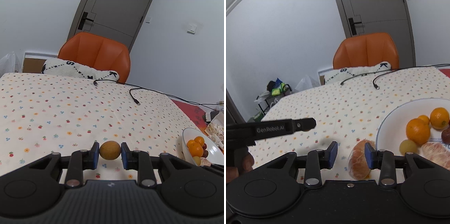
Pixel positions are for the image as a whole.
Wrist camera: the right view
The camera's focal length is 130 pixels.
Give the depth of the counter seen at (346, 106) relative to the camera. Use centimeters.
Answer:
~34 cm
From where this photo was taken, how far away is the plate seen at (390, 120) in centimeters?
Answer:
~20 cm
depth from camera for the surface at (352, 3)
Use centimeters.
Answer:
~116 cm
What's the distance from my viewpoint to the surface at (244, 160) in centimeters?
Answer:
~12 cm
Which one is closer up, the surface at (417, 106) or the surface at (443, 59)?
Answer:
the surface at (417, 106)
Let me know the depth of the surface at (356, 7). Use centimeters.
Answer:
~118 cm
